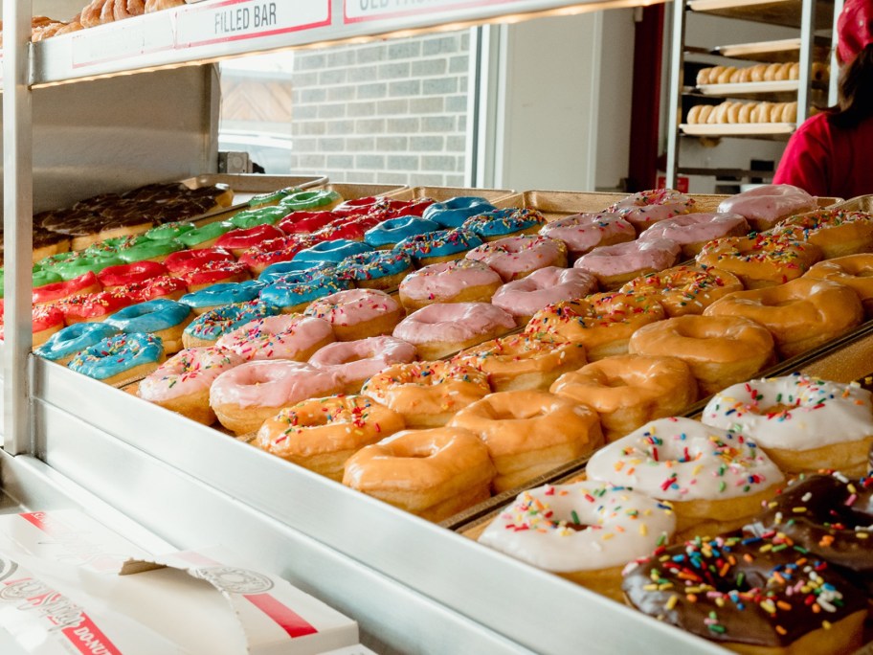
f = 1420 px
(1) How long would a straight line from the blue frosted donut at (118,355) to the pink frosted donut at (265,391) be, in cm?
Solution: approx. 20 cm
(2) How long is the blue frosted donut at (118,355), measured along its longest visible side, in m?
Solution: approx. 0.08 m
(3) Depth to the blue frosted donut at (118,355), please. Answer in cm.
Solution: approx. 117 cm
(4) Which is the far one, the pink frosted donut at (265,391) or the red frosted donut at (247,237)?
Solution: the red frosted donut
